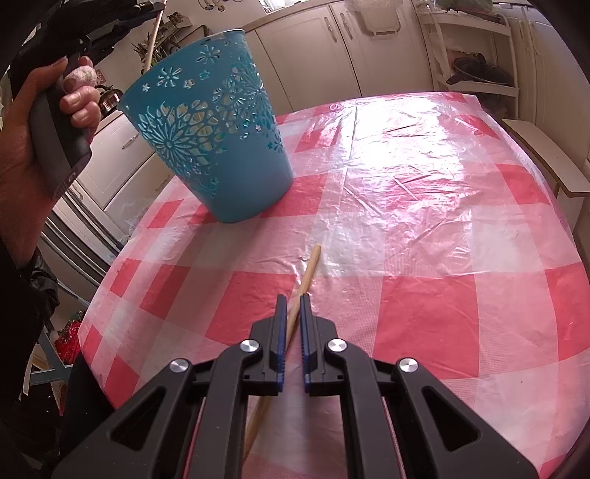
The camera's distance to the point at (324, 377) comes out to 7 centimetres.
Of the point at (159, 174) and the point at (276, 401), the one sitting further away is the point at (159, 174).
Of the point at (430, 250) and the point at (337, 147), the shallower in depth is the point at (430, 250).
